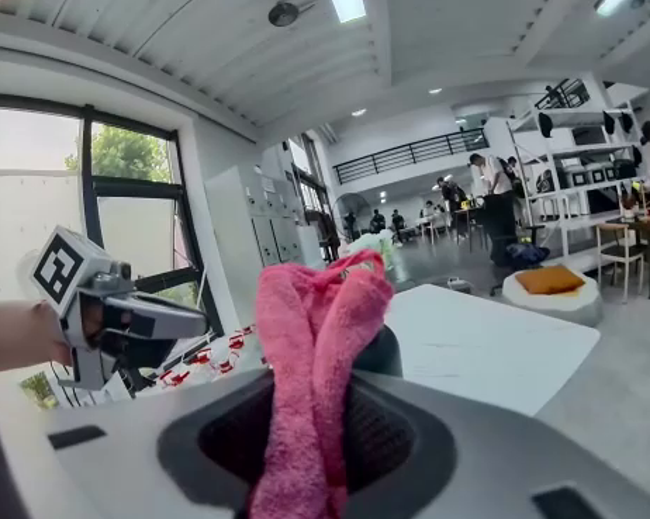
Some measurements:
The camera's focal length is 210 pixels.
point (352, 183) z distance from camera:
450cm
nearer to lens (point (438, 130) / point (190, 287)):
point (190, 287)
point (414, 166) observed depth:
409cm
point (155, 269) camera range:
158cm
depth of point (137, 352):
16cm
